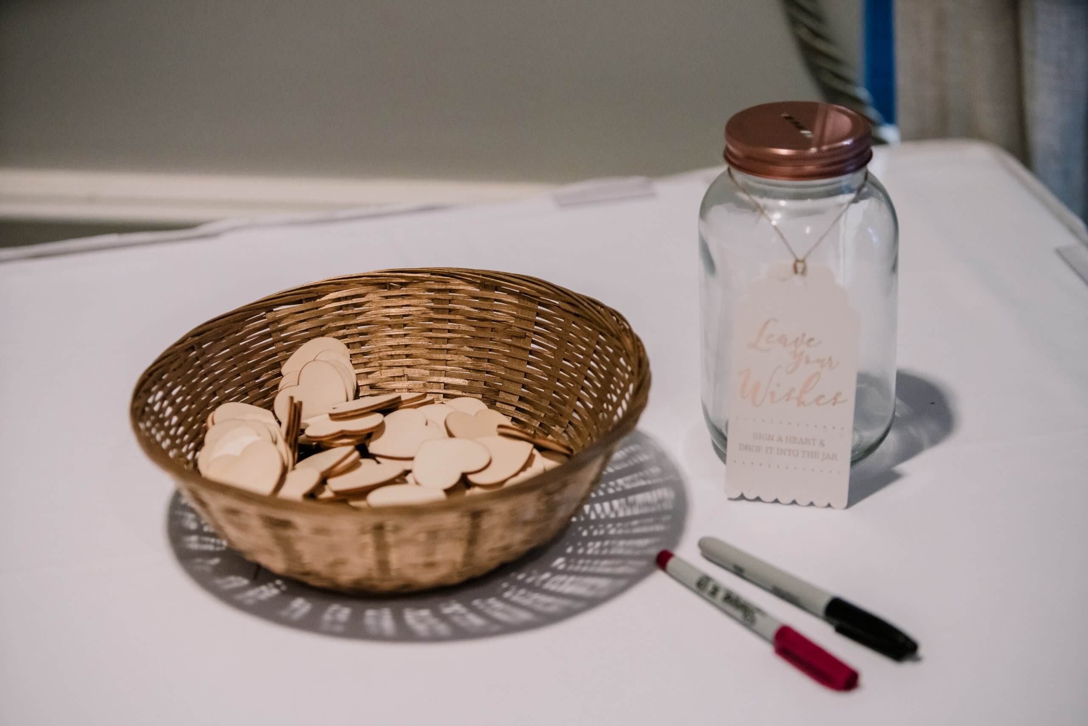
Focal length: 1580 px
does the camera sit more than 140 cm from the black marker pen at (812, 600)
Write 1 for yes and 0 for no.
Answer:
0
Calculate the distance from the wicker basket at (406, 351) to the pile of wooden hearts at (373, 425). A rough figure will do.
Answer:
11 cm
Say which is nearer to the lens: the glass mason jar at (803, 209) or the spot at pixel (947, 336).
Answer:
the glass mason jar at (803, 209)
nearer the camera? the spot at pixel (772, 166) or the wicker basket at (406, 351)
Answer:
the spot at pixel (772, 166)
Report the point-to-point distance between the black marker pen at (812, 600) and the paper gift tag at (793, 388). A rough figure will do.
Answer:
10 cm
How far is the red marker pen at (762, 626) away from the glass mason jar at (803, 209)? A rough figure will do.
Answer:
21 cm
